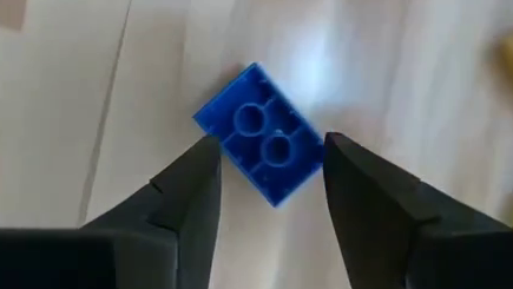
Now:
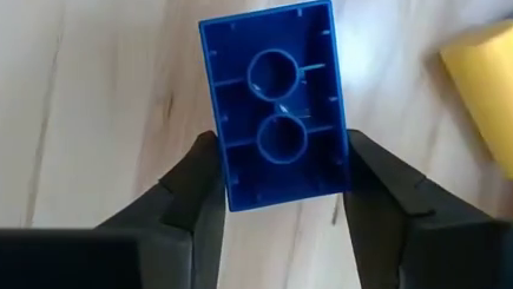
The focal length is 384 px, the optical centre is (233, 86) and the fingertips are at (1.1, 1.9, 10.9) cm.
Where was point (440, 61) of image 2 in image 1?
[502, 54]
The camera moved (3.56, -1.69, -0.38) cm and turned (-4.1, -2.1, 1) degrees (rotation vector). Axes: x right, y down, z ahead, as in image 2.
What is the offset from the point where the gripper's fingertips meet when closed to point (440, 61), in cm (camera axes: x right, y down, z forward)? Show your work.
In image 1: (502, 54)
Lens distortion: small
Without the rotation = (502, 54) rotated by (4.1, 2.1, -1) degrees = (525, 20)
Disparity in x = 525 - 440 = 85 px
Pixels from centre = 525 - 233 = 292 px
Depth = (focal length * move right - pixels from centre * move ahead) / disparity = (384 * 3.56 - 292 * (-0.38)) / 85 = (1367.04 - (-110.96)) / 85 = 1478 / 85 = 17.4 cm
Right of the camera = (x - centre x) * depth / focal length = (440 - 233) * 17.4 / 384 = 9.4 cm
Down from the camera = (y - centre y) * depth / focal length = (61 - 86) * 17.4 / 384 = -1.1 cm
Offset = (right, down, depth) - fingertips = (9.4, -1.1, 17.4) - (1.1, 1.9, 10.9) = (8.3, -3.0, 6.5) cm
If I closed now, would that point be between the fingertips? no
